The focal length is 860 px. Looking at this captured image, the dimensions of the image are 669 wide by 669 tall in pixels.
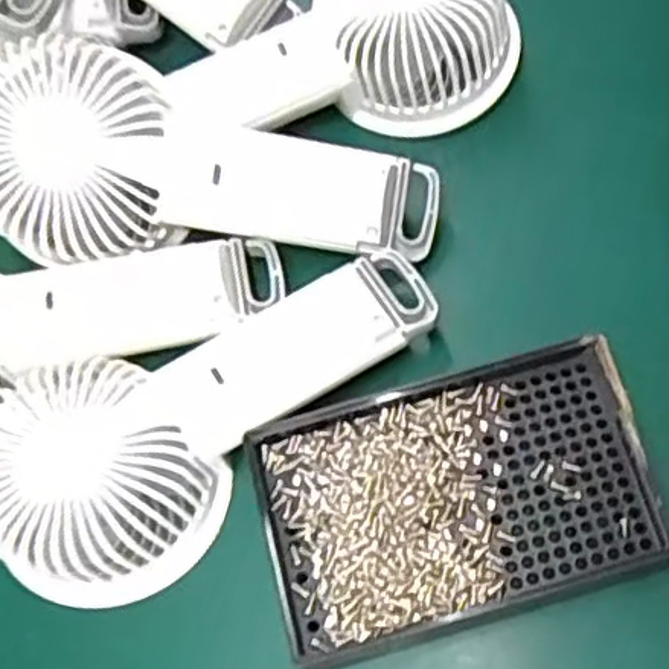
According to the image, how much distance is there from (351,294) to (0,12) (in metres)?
0.192

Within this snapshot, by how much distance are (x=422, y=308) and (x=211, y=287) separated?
8.2 cm

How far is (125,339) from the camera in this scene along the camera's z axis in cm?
35.1

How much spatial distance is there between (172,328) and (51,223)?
5.9 cm

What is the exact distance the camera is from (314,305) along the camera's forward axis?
1.123ft

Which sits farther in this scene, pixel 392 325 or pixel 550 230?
pixel 550 230

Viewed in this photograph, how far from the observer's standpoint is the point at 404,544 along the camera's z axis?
29.2 centimetres

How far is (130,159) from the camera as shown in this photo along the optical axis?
0.353 meters

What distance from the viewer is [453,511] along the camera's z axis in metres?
0.300

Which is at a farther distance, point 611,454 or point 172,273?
point 172,273

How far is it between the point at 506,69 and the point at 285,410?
0.184 m

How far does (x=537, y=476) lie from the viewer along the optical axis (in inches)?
11.83

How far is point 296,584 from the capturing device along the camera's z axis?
301 millimetres

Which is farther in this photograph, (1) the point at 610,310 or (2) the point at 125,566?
(1) the point at 610,310

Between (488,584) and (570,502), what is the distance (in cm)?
4.3

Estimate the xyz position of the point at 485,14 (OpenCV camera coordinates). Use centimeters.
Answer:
(6.8, -13.3, 38.8)

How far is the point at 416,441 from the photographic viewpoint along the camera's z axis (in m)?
0.314

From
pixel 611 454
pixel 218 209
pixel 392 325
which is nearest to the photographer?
pixel 611 454

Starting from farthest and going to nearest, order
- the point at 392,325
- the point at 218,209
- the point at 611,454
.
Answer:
the point at 218,209
the point at 392,325
the point at 611,454

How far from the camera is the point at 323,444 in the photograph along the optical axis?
0.322m

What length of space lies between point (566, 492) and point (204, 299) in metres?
0.158

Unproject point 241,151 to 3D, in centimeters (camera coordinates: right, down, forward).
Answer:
(-3.2, -6.7, 36.0)

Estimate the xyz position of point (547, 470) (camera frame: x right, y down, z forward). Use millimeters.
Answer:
(78, 50, 301)
